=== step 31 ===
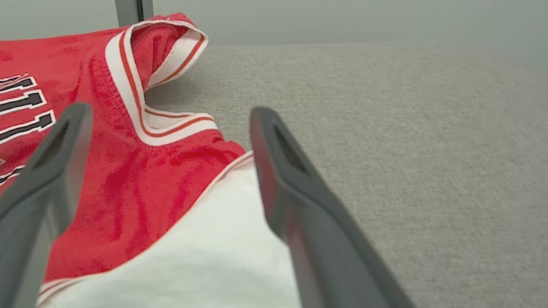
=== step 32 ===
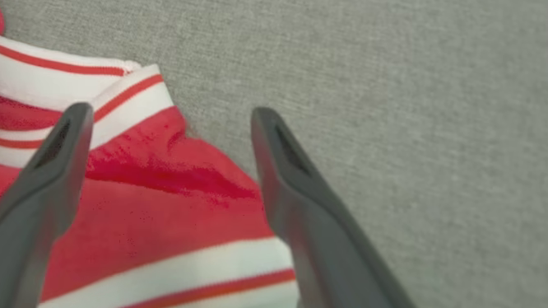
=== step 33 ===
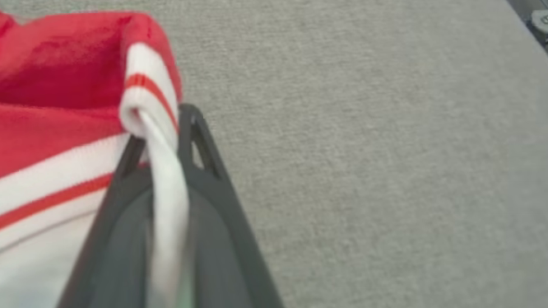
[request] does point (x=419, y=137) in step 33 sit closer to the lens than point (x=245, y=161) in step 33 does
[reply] nope
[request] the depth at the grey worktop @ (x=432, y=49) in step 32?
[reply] Approximately 17.3 cm.
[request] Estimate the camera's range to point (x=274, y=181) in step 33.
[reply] I'd say 16.5 cm.
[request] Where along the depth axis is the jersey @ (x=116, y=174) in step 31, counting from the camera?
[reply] The depth is 22.2 cm.
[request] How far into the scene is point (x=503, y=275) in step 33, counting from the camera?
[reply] Looks like 18.2 cm.
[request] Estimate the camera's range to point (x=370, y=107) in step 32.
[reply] Depth: 15.9 cm.
